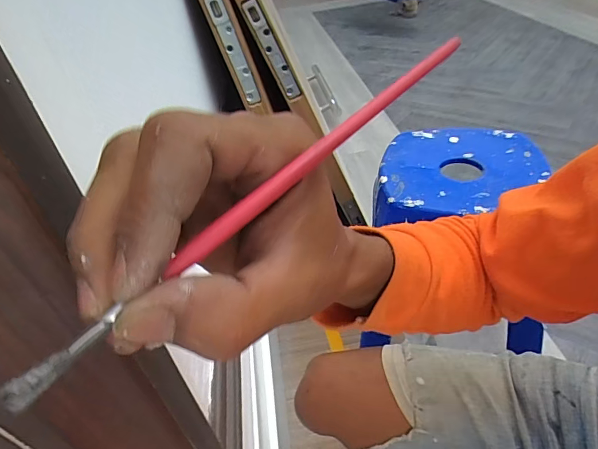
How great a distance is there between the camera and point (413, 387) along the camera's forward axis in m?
0.49

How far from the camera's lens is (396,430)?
49.2cm

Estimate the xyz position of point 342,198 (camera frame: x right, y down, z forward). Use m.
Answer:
(0.097, -0.058, 0.925)

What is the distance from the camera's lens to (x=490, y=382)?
0.48m

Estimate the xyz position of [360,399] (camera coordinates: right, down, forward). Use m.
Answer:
(0.076, 0.216, 0.506)

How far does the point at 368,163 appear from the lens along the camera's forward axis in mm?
1636

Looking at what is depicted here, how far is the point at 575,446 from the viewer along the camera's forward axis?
403mm

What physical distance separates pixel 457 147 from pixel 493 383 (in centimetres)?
38.0

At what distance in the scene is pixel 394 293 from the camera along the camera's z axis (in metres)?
0.26

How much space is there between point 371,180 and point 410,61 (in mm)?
1400

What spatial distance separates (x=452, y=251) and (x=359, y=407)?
0.27 m

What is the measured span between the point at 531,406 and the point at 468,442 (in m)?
0.08

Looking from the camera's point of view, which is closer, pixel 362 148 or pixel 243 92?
pixel 243 92

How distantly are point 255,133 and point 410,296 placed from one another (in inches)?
7.25

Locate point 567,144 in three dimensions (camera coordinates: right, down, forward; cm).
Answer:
(101.7, -30.3, 152.2)

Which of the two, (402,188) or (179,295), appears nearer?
(179,295)

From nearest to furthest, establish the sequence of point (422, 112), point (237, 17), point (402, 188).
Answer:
point (402, 188)
point (237, 17)
point (422, 112)

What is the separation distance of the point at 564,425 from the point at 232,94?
26.40 inches

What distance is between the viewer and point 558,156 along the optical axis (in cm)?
144.9

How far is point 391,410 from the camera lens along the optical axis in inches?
19.46

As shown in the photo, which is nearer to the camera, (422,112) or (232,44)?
(232,44)

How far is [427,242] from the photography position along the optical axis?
323mm

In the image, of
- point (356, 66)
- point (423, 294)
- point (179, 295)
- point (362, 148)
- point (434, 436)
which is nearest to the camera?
point (179, 295)
